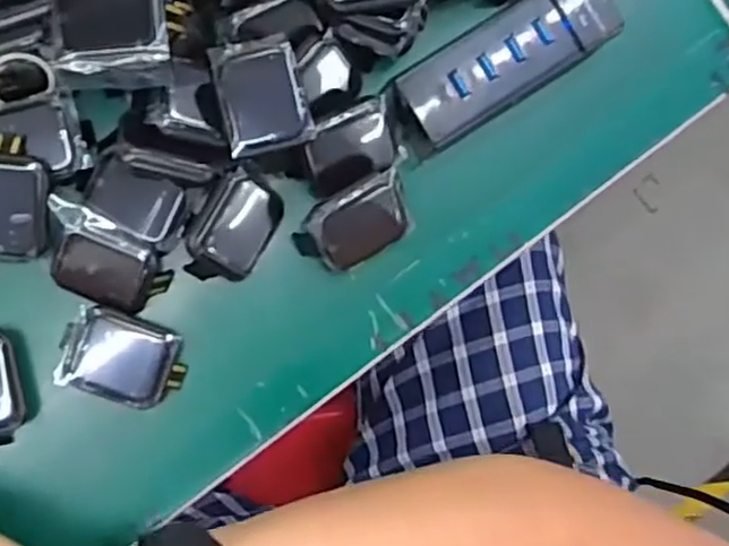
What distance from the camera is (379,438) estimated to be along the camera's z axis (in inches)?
23.10

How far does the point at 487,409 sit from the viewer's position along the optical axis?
55.4 centimetres

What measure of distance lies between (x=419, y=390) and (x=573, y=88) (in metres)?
0.267

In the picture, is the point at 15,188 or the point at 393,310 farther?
the point at 393,310

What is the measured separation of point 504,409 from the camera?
0.553m

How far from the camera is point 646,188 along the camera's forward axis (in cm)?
121.5

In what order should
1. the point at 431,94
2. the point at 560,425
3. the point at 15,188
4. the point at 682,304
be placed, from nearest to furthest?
the point at 15,188, the point at 431,94, the point at 560,425, the point at 682,304

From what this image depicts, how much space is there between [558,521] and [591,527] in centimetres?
1.2

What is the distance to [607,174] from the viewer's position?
378 millimetres

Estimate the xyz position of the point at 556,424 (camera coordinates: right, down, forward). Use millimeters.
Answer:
(132, 107, 557)

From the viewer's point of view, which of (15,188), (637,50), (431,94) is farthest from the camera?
(637,50)

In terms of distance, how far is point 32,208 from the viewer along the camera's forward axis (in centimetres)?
30.4

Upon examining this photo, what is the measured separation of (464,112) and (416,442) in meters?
0.293

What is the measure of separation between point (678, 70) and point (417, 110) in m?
0.137

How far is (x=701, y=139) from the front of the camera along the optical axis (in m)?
1.218

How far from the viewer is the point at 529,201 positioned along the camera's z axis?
375mm

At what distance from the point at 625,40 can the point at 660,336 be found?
40.13 inches

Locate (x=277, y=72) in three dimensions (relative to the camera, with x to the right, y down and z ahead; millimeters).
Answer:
(-36, -82, 322)

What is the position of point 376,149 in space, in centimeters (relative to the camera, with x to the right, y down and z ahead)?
(0.4, -5.6, 35.9)

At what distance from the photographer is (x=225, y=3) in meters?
0.327

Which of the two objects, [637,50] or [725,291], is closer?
[637,50]

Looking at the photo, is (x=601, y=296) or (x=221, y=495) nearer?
(x=221, y=495)

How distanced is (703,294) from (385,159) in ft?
3.538
